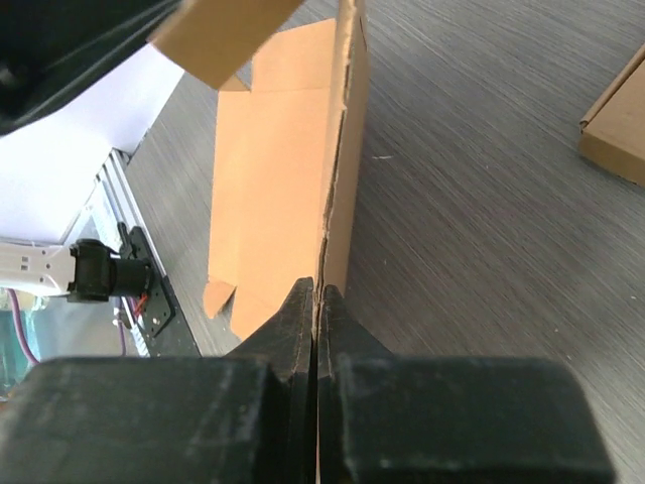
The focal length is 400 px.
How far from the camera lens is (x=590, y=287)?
306 mm

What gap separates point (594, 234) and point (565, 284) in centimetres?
4.5

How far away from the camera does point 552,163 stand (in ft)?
1.088

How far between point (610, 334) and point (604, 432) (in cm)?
7.2

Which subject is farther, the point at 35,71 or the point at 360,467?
the point at 35,71

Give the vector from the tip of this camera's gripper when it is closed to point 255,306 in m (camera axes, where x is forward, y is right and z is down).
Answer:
(0.344, -0.083, 0.062)

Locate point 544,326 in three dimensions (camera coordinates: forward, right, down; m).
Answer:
(0.320, 0.180, 0.069)

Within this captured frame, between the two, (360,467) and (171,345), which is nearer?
(360,467)

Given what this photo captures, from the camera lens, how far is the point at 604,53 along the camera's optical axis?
0.319m

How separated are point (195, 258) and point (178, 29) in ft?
1.738

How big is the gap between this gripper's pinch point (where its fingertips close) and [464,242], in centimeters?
25.5

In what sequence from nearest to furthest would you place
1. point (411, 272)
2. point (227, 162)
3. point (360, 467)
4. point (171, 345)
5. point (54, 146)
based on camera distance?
point (360, 467), point (411, 272), point (227, 162), point (171, 345), point (54, 146)

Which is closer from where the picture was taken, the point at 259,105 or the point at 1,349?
the point at 259,105

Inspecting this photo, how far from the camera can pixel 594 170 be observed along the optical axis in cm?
31.4

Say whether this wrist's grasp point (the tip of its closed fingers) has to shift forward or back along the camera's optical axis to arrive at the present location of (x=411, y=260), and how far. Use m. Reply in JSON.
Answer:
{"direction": "forward", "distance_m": 0.246}

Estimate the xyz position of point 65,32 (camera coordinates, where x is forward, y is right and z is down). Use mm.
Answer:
(95, -63, -51)

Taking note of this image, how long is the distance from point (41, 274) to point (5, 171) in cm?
37.1

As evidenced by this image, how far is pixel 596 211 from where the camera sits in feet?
1.015

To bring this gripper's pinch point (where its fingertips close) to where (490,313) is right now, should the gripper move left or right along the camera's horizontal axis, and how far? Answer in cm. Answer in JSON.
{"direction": "right", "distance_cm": 14.9}

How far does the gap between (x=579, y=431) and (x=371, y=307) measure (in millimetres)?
388

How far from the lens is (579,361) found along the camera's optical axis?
30.3 cm

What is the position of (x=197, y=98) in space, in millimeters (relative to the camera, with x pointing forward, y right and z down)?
(649, -210, -237)

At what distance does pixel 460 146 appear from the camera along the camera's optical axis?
0.380m

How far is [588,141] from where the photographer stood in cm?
29.8

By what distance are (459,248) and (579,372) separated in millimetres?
136

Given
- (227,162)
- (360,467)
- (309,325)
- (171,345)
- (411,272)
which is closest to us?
(360,467)

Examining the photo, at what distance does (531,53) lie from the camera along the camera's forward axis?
0.352 meters
